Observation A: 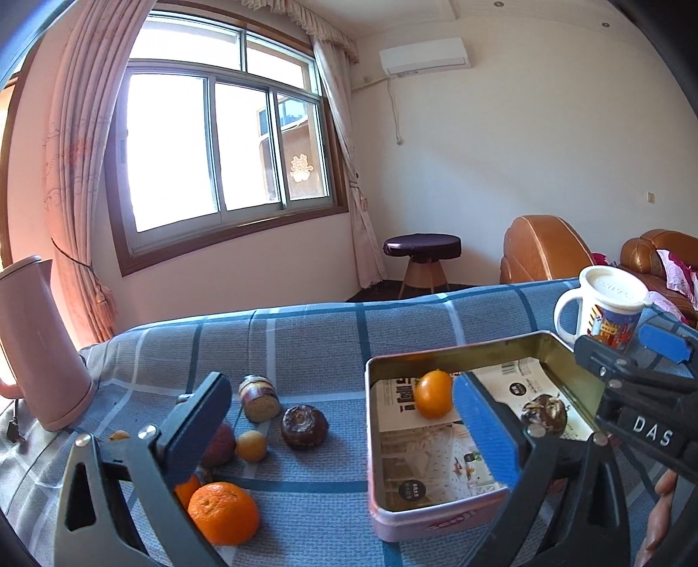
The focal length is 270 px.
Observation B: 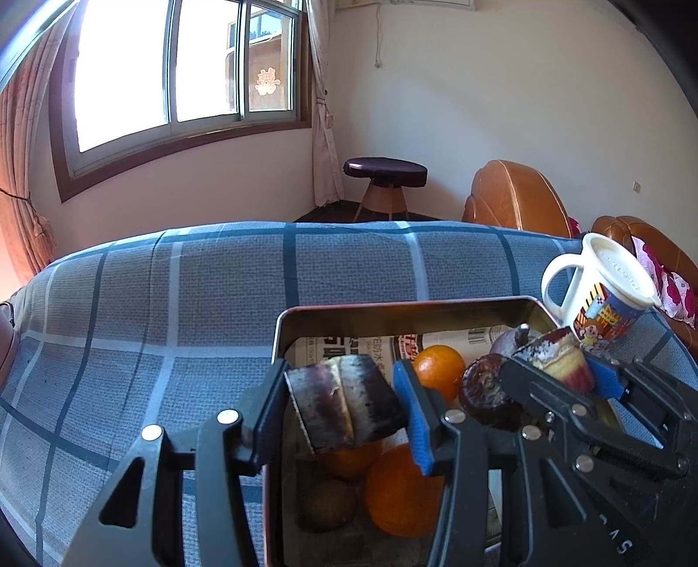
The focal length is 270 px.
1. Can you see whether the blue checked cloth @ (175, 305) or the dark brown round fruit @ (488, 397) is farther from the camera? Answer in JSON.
{"estimate": "blue checked cloth"}
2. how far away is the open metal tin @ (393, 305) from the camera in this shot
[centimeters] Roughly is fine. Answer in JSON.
{"estimate_cm": 17}
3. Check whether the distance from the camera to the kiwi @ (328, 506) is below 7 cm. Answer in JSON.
{"estimate": false}
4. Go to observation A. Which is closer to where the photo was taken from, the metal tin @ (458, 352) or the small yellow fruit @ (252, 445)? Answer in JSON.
{"estimate": "small yellow fruit"}
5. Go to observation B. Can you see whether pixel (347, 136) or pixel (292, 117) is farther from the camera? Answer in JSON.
{"estimate": "pixel (347, 136)"}
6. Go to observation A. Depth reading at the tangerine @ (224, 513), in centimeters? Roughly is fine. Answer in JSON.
{"estimate_cm": 11}
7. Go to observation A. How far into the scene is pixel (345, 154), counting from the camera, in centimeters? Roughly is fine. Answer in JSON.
{"estimate_cm": 203}
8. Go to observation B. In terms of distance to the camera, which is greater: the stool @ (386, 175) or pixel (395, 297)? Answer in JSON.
{"estimate": "stool @ (386, 175)"}
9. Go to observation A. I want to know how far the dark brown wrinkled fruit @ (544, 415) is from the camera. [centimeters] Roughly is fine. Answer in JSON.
{"estimate_cm": 15}
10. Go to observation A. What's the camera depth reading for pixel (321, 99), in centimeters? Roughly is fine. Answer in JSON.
{"estimate_cm": 182}
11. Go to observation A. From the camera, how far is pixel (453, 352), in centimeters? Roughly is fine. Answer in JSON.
{"estimate_cm": 23}
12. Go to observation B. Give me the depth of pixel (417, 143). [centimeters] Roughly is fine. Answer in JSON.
{"estimate_cm": 189}
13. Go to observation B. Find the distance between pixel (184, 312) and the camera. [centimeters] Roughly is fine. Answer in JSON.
{"estimate_cm": 19}
